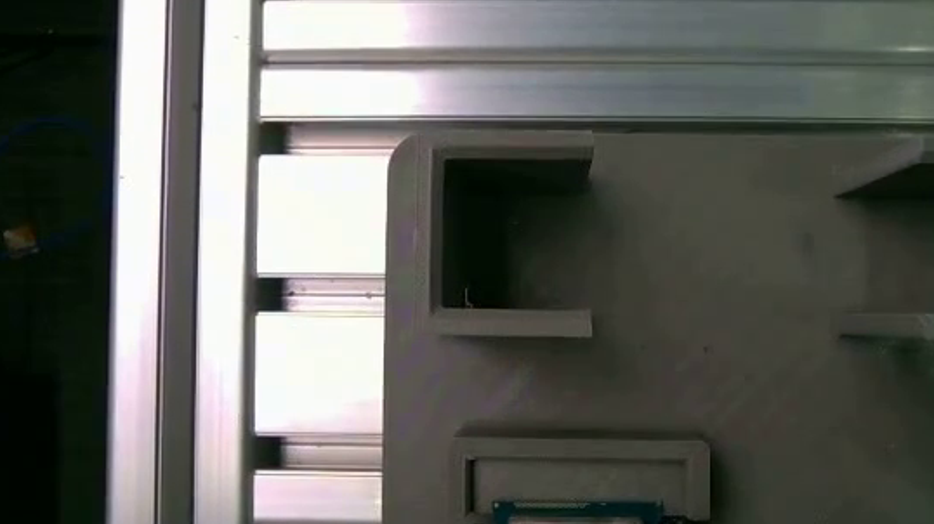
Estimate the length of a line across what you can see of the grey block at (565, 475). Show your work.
Actual span ≈ 5.7 cm
Edge pixels: (453, 474), (708, 478)
Span in the image = √((708 − 453)² + (478 − 474)²) = 255 px
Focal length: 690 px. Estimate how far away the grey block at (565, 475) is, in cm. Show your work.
Depth = focal length × actual span / span in the image = 690 × 5.7 / 255 = 15.4 cm
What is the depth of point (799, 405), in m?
0.164
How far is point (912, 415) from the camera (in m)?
0.164
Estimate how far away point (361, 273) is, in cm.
17.4
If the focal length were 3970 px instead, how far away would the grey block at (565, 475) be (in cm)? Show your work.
Depth = focal length × actual span / span in the image = 3970 × 5.7 / 255 = 88.7 cm
